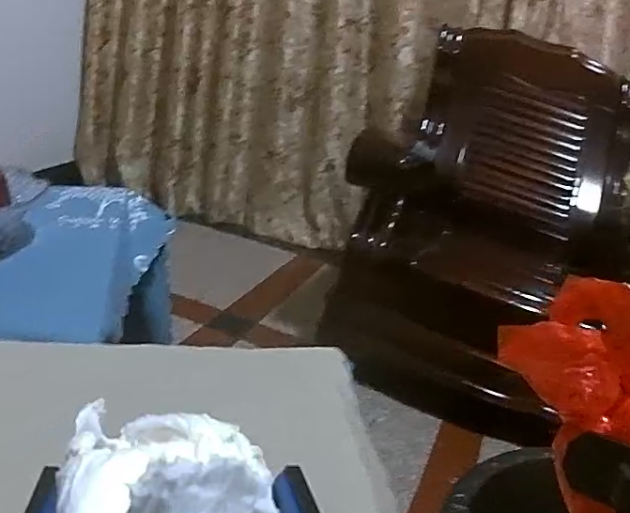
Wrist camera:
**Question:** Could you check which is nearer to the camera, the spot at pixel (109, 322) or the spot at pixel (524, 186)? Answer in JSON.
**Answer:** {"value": "spot at pixel (109, 322)"}

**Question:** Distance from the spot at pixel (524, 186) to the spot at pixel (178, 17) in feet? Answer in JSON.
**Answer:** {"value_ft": 4.9}

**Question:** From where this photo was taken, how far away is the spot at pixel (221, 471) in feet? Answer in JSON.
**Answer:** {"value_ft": 0.3}

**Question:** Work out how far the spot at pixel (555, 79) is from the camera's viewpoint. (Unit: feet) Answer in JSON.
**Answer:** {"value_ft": 5.7}

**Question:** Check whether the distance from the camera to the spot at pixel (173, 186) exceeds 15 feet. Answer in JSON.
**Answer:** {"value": false}

